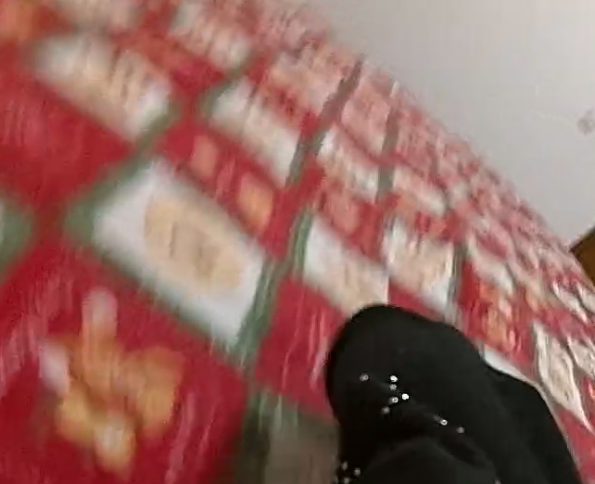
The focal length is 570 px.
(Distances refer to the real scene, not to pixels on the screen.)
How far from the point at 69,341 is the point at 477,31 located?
2.255 meters

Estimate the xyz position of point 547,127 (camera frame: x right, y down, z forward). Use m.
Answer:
(1.025, -0.535, 2.254)

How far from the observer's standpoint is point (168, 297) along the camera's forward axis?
213 millimetres

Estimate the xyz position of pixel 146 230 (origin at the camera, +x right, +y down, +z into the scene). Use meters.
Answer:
(-0.063, -0.007, 0.234)

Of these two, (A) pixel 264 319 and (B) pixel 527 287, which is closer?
(A) pixel 264 319

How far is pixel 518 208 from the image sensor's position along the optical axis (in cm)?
133.8

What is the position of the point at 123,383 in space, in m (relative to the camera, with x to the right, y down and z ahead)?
(-0.055, 0.040, 0.167)

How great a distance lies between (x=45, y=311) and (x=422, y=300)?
0.953 feet

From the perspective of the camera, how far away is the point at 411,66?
2.173 meters

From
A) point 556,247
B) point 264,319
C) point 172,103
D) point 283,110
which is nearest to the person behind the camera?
point 264,319

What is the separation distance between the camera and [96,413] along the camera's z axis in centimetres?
15.2

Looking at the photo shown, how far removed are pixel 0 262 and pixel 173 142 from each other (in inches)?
6.28

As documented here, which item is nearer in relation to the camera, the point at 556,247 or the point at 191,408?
the point at 191,408

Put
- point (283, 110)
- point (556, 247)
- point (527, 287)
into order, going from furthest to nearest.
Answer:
point (556, 247) > point (527, 287) > point (283, 110)

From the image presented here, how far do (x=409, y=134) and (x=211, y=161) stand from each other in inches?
25.93

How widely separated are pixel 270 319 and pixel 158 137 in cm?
12.5

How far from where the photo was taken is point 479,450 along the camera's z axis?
0.384ft

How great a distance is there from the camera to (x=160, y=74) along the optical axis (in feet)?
1.238

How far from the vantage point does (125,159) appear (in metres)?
0.266

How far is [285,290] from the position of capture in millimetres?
279

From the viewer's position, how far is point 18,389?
13.9 cm

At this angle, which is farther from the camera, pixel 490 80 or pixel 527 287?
pixel 490 80

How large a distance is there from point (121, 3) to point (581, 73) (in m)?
2.204
